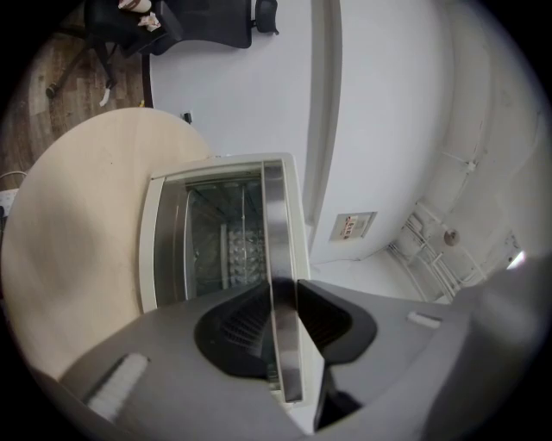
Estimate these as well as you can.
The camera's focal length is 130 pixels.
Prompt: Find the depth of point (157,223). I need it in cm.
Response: 16.0 centimetres

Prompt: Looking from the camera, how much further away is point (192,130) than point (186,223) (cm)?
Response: 12.9 centimetres

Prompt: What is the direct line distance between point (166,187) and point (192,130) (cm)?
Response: 28.3 centimetres

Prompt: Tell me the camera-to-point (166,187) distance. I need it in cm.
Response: 17.1 centimetres

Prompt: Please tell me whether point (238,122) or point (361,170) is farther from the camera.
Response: point (361,170)

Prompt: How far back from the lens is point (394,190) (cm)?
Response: 112.6 centimetres

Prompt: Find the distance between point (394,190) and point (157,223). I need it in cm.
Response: 178.6 centimetres

